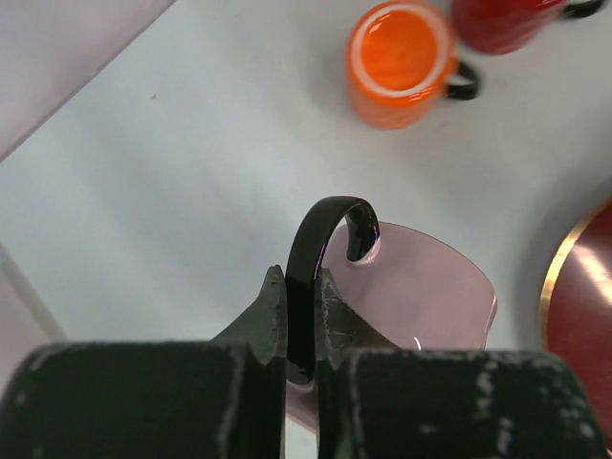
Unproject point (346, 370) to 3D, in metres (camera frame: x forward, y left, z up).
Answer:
(0.033, -0.003, -0.013)

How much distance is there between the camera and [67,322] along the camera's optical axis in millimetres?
437

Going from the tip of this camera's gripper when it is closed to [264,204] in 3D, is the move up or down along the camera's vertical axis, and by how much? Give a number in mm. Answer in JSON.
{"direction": "up", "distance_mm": 41}

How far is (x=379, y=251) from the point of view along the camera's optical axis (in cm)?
16.9

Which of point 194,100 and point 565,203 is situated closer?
point 565,203

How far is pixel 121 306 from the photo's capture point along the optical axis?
42.5 cm

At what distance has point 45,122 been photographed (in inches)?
16.75

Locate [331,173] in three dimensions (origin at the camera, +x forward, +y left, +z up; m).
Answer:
(0.377, -0.024, 0.054)

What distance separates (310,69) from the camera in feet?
1.23

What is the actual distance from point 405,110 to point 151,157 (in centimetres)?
27.3

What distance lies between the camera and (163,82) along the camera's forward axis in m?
0.40

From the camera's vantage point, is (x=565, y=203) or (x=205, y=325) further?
(x=205, y=325)

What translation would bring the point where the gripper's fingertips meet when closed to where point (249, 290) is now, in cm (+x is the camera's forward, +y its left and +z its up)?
(24.9, 6.1, -5.0)

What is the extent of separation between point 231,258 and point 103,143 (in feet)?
0.64

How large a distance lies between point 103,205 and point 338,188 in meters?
0.27

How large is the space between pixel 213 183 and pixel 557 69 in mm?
349

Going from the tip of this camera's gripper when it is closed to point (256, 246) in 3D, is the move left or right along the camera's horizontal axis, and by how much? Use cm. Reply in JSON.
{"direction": "left", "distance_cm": 5.2}

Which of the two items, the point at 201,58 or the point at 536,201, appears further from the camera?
the point at 201,58

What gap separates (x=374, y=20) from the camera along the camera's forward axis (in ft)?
0.92

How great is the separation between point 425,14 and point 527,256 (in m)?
0.24

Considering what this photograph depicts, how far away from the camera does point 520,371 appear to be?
0.03 metres

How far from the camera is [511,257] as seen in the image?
355 millimetres

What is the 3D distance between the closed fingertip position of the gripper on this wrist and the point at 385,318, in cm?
4.5

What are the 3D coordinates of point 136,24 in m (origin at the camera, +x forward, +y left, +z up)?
(0.390, 0.180, 0.212)

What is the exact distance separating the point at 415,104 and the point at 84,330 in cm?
43.4
